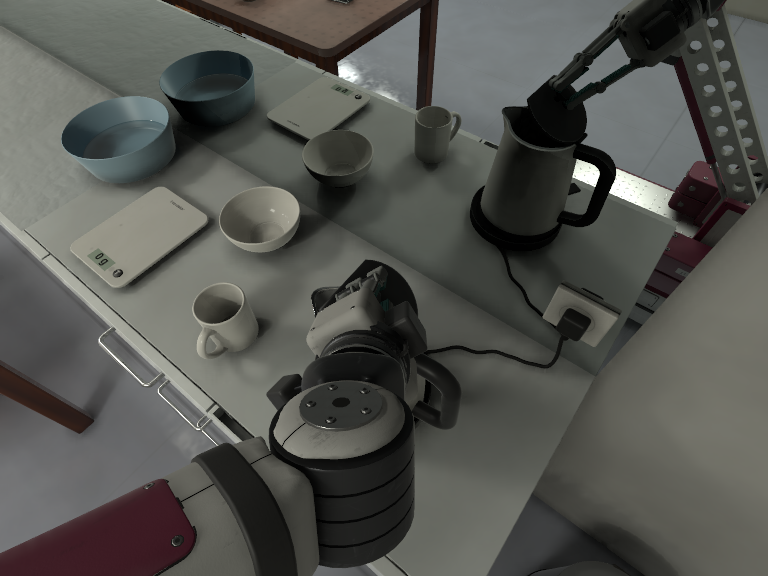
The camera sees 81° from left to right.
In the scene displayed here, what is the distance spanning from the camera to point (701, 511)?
866 mm

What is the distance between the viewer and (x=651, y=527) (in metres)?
1.042

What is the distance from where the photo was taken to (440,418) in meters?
0.582

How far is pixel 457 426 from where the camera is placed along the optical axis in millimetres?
666

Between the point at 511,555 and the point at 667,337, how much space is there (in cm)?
97.7

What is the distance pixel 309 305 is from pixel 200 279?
8.59 inches

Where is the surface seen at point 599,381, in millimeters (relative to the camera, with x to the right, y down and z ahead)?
(382, 166, 792)

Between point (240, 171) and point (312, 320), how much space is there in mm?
437

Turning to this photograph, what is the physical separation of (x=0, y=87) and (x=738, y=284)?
1.704 metres

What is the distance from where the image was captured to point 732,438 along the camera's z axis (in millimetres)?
679

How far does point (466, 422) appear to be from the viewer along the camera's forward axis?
2.195 ft

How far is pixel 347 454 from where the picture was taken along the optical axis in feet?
0.625

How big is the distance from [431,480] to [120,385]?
143.6 centimetres

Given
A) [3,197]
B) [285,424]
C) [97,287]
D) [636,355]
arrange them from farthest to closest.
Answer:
1. [3,197]
2. [97,287]
3. [636,355]
4. [285,424]

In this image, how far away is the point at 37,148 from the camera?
106.4 centimetres

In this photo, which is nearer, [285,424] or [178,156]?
[285,424]

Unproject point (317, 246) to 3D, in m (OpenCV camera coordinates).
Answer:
(-0.130, -0.081, 0.871)

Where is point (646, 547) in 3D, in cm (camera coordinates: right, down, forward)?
(66.6, 65.9, 113.2)

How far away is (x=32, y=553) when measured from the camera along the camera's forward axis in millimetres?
152

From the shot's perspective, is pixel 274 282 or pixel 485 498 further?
pixel 274 282

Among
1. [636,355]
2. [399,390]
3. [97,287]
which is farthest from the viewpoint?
[97,287]

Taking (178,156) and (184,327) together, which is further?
(178,156)

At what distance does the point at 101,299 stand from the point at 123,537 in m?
0.867
